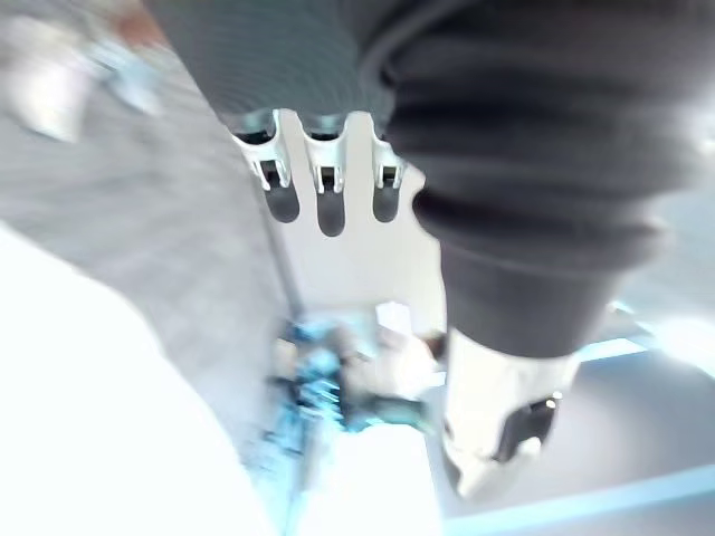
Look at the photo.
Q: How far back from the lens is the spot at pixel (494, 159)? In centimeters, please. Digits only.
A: 5.1
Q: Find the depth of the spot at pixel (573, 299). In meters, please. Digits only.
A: 0.074
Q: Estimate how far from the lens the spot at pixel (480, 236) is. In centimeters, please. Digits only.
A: 6.3
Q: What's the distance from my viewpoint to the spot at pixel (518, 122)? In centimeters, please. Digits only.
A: 4.7
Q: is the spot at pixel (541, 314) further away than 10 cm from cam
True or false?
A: False.
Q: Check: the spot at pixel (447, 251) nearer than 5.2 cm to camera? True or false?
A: False.
